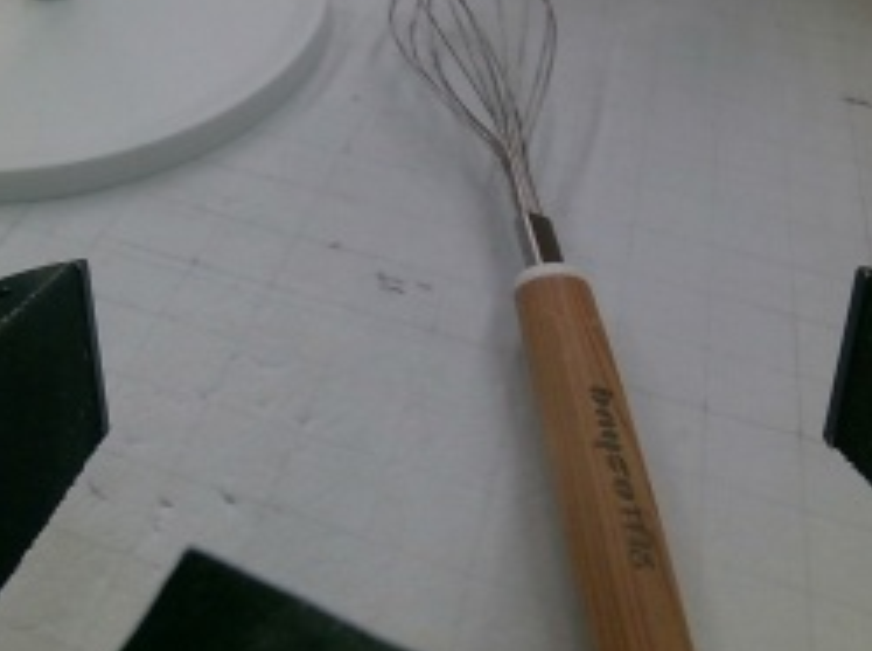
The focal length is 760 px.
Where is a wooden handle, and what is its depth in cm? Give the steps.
Location: (614, 523)
Edges: (558, 482), (642, 460)
Span in pixels = √((642 - 558)² + (482 - 460)²) = 87 px
Physical span ≈ 1.9 cm
Depth = focal length · physical span / span in pixels = 760 · 1.9 / 87 = 16.6 cm
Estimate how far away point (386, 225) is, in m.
0.23
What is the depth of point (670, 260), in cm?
22.7
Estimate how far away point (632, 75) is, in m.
0.29
